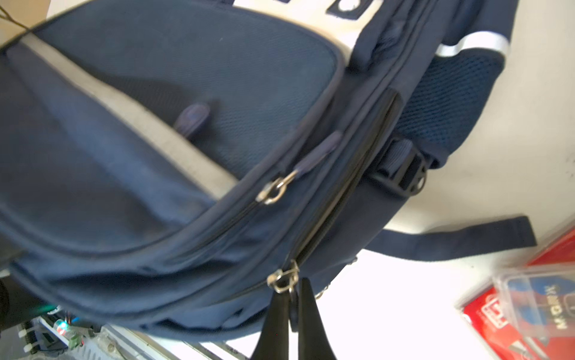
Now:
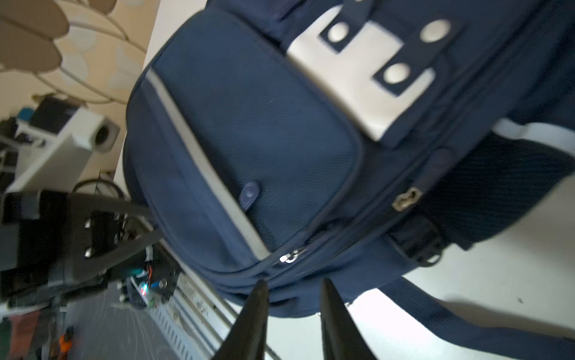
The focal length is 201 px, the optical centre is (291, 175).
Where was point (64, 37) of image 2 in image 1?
out of view
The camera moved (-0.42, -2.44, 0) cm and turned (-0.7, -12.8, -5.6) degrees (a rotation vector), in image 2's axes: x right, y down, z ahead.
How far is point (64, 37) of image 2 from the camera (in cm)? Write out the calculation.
Same point in image 1: out of view, so can't triangulate
Depth ≈ 41.6 cm
